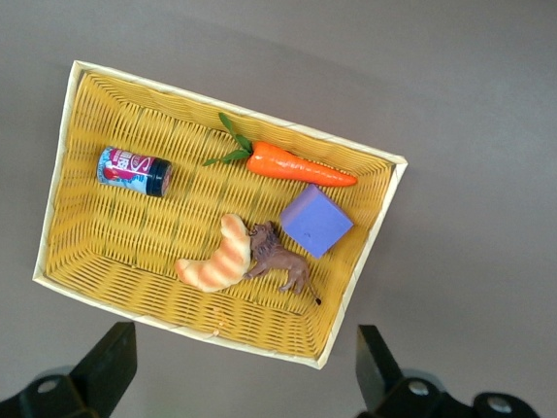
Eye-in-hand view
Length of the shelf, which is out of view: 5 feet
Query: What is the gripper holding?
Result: The gripper isn't holding anything.
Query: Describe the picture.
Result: A yellow wicker basket on a grey surface holds a carrot, a small jar, a purple block, a toy lion and a croissant, with two black gripper fingers at the bottom edge.
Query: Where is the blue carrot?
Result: The carrot is orange, not blue, and it's in the upper right part of the basket.
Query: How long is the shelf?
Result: The shelf is 5 feet long.
Query: Could you tell me the width of the yellow basket seen at (69, 205) in inches? Answer in a sentence.
Result: The physical width of the yellow basket seen at (69, 205) comes out to 15.0 in.
